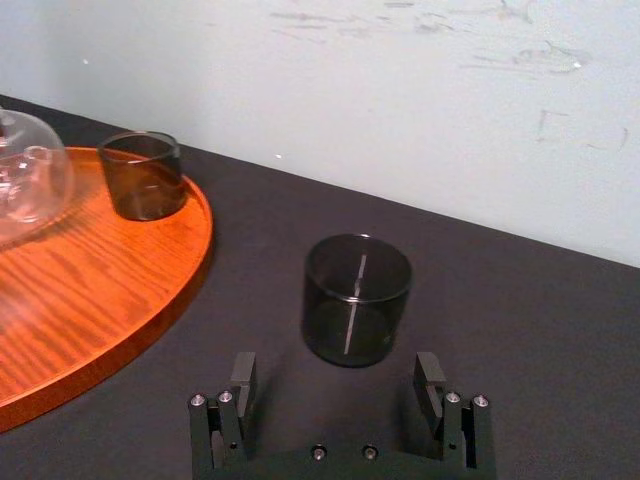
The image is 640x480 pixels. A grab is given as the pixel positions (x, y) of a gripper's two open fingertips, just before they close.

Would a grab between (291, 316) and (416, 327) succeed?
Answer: Yes

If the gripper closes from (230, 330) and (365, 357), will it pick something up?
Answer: No

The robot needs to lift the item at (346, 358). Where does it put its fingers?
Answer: [[289, 287], [422, 310]]

